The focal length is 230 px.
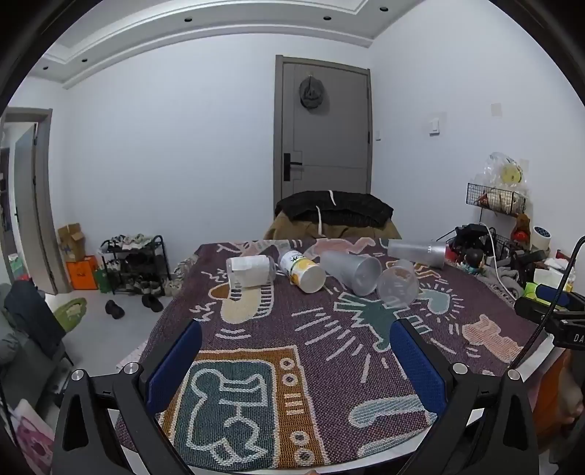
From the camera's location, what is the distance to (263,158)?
174.0 cm

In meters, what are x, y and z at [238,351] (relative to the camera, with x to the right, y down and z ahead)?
(-0.084, 0.148, 0.312)

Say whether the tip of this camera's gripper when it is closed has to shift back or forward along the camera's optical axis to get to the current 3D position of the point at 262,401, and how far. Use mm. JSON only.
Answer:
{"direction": "forward", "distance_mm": 102}

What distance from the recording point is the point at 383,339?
33.7 centimetres

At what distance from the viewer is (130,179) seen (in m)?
1.549

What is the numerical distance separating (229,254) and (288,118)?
1.514m

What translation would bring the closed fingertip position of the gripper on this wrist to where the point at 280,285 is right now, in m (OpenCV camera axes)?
(-0.031, 0.038, 0.382)

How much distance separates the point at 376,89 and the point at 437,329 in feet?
6.792

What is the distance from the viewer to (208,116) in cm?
151.7

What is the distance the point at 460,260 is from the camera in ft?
2.033

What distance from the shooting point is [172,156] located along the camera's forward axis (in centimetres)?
157.8

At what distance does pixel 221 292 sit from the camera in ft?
1.555

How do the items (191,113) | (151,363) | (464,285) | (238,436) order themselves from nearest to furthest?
(151,363) < (238,436) < (464,285) < (191,113)

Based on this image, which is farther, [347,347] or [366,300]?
[366,300]

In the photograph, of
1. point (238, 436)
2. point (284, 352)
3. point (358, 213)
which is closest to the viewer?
point (238, 436)

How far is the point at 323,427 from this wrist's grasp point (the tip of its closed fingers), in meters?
0.177

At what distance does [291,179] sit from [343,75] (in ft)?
3.754

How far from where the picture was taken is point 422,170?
1233 mm

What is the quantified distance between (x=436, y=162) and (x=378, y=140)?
767mm

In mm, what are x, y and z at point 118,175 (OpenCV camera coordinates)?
(-1618, -723, 1502)

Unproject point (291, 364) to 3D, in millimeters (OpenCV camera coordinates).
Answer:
(-5, 157, 292)

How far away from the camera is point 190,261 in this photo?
24.36 inches

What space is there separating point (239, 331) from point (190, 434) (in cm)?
20.1

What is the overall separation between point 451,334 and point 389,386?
7.17 inches

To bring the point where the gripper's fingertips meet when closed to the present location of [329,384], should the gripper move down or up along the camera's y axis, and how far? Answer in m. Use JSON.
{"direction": "down", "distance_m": 0.137}

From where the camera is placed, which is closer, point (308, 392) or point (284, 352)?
point (308, 392)

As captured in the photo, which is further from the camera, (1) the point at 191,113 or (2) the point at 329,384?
(1) the point at 191,113
